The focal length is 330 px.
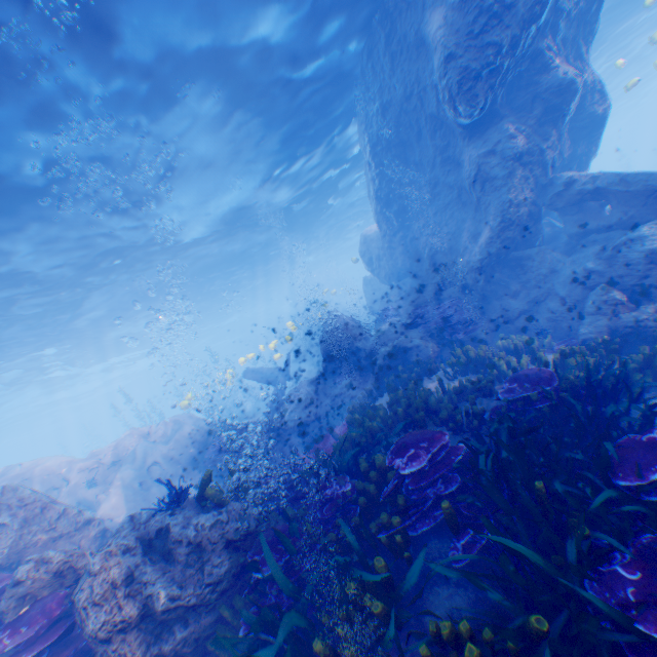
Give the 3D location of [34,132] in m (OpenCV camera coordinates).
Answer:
(-7.81, -5.19, 8.72)

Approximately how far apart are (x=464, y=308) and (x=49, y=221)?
15564 mm

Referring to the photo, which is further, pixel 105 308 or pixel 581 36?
pixel 105 308

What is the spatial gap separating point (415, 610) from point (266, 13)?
1295 cm

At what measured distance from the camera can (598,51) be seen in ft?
75.7

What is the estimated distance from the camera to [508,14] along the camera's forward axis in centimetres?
834

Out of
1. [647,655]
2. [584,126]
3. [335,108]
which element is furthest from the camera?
[335,108]

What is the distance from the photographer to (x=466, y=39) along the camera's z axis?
8.64m

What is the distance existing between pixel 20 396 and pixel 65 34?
136 ft

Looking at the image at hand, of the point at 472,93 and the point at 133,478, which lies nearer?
the point at 472,93

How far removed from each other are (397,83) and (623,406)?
39.2ft

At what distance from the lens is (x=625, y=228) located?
9.16m

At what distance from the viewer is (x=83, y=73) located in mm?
7930

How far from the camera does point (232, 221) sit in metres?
19.8

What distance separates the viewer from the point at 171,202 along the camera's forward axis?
1488 cm

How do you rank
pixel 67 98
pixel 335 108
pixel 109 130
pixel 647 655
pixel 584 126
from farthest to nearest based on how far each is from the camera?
pixel 335 108
pixel 584 126
pixel 109 130
pixel 67 98
pixel 647 655

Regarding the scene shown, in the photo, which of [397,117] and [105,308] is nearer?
[397,117]

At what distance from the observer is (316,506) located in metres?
5.34

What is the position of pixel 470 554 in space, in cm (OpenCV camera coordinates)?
(156, 248, 360)

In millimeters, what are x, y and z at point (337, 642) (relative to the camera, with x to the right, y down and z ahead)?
(105, 3776, 3955)

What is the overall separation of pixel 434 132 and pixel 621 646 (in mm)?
13471

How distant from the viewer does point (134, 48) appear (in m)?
7.97

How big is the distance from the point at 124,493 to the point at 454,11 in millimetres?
18881
